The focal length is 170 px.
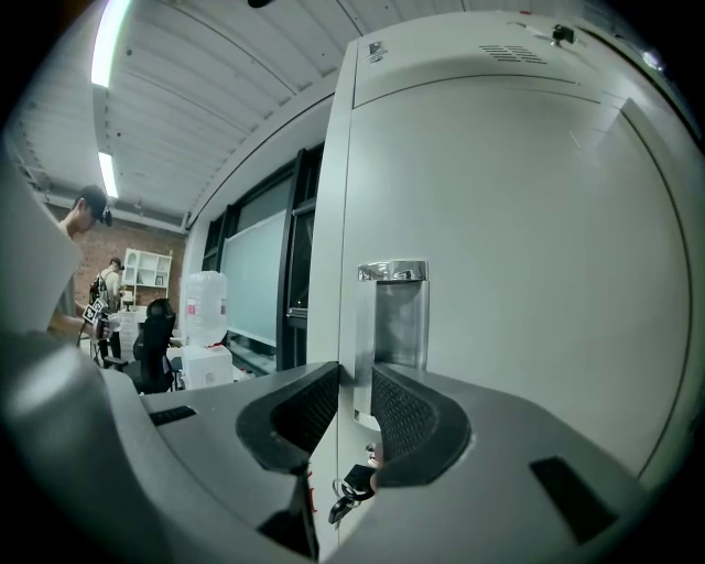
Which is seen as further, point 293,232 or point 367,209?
point 293,232

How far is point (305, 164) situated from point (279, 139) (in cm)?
35.3

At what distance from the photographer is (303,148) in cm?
129.8

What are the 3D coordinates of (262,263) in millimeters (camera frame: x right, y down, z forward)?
(-884, -173, 1506)

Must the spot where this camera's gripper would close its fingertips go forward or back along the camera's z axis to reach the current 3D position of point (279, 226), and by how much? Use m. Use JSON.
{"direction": "forward", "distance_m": 1.331}

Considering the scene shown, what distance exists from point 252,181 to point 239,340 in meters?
2.145

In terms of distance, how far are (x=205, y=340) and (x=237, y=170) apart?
1864mm

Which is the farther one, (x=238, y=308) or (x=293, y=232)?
(x=238, y=308)

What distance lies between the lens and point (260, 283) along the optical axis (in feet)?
4.906

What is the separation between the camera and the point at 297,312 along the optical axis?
110.6 cm

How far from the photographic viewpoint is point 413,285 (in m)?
0.098

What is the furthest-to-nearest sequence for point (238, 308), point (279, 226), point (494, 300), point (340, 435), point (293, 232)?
point (238, 308), point (279, 226), point (293, 232), point (340, 435), point (494, 300)

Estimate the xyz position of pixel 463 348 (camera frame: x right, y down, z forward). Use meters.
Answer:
(0.066, 0.040, 0.086)

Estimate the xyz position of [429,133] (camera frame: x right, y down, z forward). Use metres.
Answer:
(0.061, -0.118, 0.100)

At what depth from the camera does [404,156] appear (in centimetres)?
10.5

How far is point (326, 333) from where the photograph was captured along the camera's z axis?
0.109 metres

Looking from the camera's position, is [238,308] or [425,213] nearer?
[425,213]

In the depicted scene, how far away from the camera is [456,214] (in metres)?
0.092

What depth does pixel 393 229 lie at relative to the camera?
0.343ft

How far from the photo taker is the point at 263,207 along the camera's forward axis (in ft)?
5.814

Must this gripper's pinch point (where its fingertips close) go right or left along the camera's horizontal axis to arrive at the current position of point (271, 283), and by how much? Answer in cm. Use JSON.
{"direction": "left", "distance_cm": 72.1}

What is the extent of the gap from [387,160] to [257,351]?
7.730 feet

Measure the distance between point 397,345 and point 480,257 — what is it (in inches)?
2.95

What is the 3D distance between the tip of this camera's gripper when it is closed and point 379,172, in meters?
0.138

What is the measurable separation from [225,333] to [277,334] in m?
0.358

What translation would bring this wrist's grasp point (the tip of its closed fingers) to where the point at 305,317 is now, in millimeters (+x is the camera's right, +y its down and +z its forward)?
(-307, 187, 958)

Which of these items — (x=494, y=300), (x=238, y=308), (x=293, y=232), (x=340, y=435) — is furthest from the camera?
(x=238, y=308)
